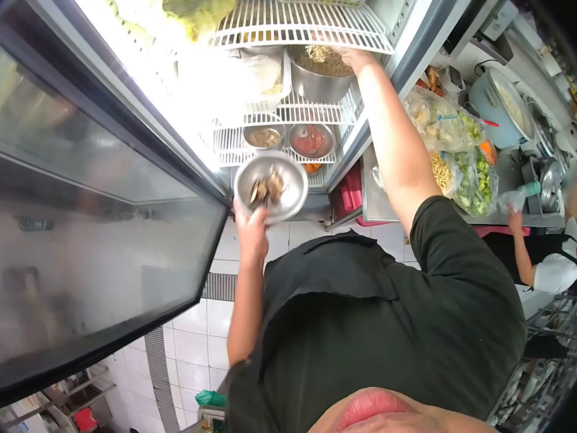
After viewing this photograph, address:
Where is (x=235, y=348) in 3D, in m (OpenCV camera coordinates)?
(-0.112, 0.290, 0.418)

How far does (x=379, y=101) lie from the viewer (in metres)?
0.324

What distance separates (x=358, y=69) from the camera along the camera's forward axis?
32.7cm

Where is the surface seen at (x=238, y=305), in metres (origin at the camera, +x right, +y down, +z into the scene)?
(-0.103, 0.186, 0.429)

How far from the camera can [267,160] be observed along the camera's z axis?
47.0 cm

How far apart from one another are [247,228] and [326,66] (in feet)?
1.522

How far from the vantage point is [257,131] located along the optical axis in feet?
2.498

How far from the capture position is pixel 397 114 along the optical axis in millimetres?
310

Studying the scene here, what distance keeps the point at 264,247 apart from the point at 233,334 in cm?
20.4

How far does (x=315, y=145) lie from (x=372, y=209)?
0.295 m

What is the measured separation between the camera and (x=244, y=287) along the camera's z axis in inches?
16.90

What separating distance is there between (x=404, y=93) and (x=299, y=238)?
4.275 feet

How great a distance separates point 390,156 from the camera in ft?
1.116

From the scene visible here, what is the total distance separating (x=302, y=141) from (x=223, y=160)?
28.8 centimetres

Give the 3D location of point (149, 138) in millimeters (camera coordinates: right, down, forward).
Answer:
(-266, -155, 350)

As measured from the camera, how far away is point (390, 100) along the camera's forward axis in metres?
0.309

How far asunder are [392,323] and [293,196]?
0.347 meters

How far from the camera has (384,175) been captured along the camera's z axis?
36.3 cm
